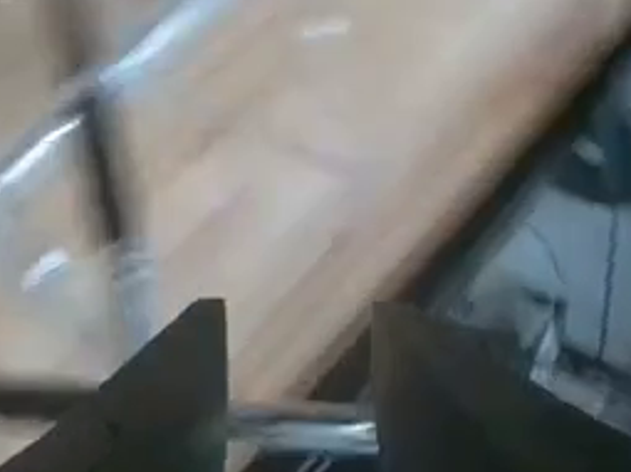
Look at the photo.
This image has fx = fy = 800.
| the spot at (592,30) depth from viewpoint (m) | 0.460 |
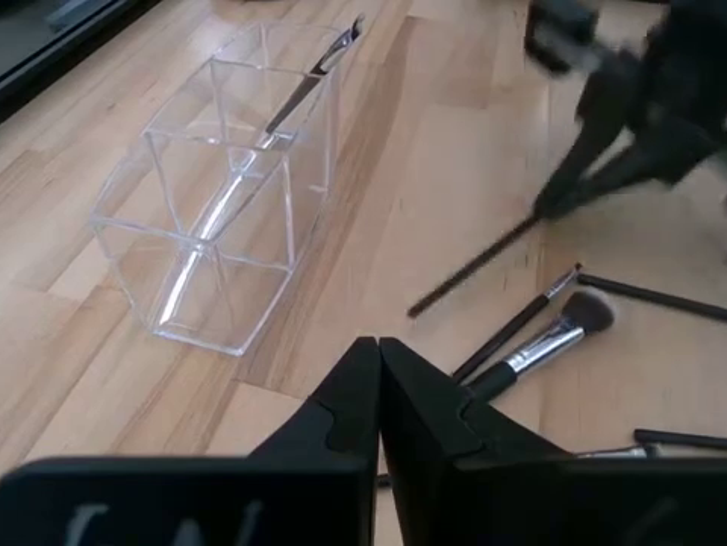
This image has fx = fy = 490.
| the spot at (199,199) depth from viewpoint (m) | 0.295 |
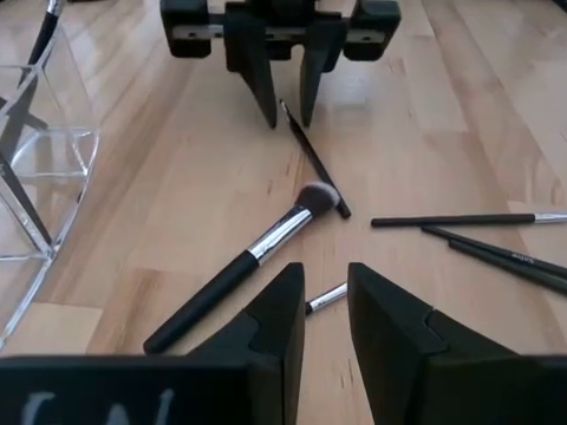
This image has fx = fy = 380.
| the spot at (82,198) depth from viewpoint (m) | 0.245 |
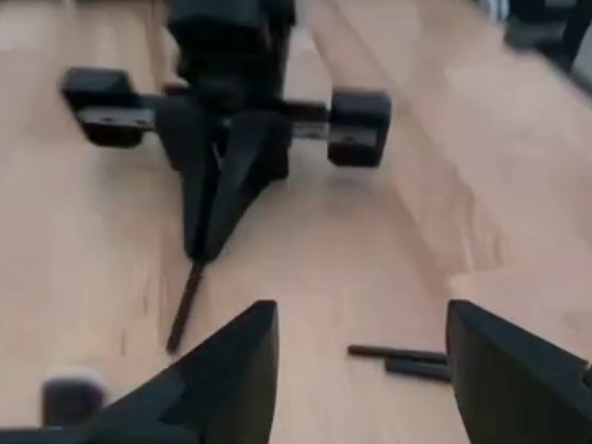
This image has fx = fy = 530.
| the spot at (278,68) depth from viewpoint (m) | 0.293 |
